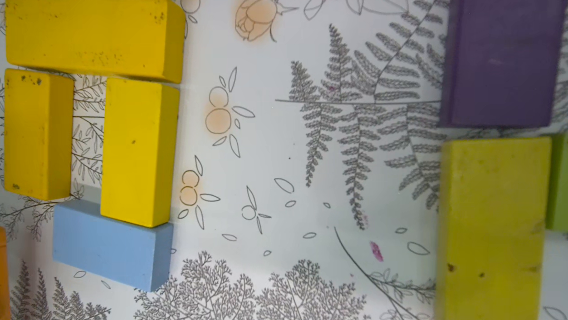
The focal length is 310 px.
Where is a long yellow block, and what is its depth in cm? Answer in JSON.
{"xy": [494, 172], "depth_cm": 10.2}
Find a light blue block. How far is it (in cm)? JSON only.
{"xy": [119, 250], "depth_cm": 14.6}
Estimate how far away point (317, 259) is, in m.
0.136
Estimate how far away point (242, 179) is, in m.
0.142
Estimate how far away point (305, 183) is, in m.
0.134
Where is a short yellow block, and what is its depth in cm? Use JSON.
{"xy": [37, 123], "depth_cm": 15.3}
